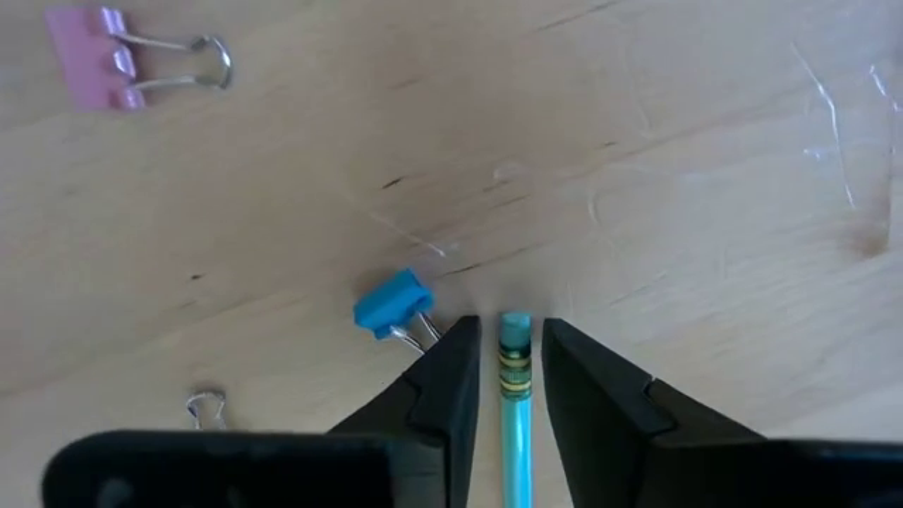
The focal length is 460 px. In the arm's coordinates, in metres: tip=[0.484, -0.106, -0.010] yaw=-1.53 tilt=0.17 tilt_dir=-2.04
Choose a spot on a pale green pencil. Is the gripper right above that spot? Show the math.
Pale green pencil: pixel (514, 395)
Spot straight below the gripper: (498, 338)
Error right in the image ~ 0.001 m
Error up in the image ~ -0.009 m
Image right, in the arm's axes = (cos(yaw), sin(yaw)) = (cos(-1.53), sin(-1.53)) = (0.041, -0.999)
Image up, in the arm's axes = (-sin(yaw), cos(yaw)) = (0.999, 0.041)
Move = error right * image right + error up * image up = 0.001 * (0.041, -0.999) + (-0.009) * (0.999, 0.041) = (-0.009, -0.001) m
New position = tip + move = (0.484, -0.106) + (-0.009, -0.001) = (0.475, -0.107) m
Length of the move = sqrt((-0.009)**2 + (-0.001)**2) = 0.009 m
Lined up (within 0.02 m)? 0.009 < 0.02, so yes
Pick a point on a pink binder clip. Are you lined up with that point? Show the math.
Pink binder clip: pixel (106, 54)
Spot straight below the gripper: (498, 338)
Error right in the image ~ -0.065 m
Error up in the image ~ 0.063 m
Image right, in the arm's axes = (cos(yaw), sin(yaw)) = (cos(-1.53), sin(-1.53)) = (0.041, -0.999)
Image up, in the arm's axes = (-sin(yaw), cos(yaw)) = (0.999, 0.041)
Move = error right * image right + error up * image up = -0.065 * (0.041, -0.999) + 0.063 * (0.999, 0.041) = (0.060, 0.068) m
New position = tip + move = (0.484, -0.106) + (0.060, 0.068) = (0.544, -0.038) m
Length of the move = sqrt(0.060**2 + 0.068**2) = 0.091 m
Lined up (within 0.02 m)? 0.091 >= 0.02, so no
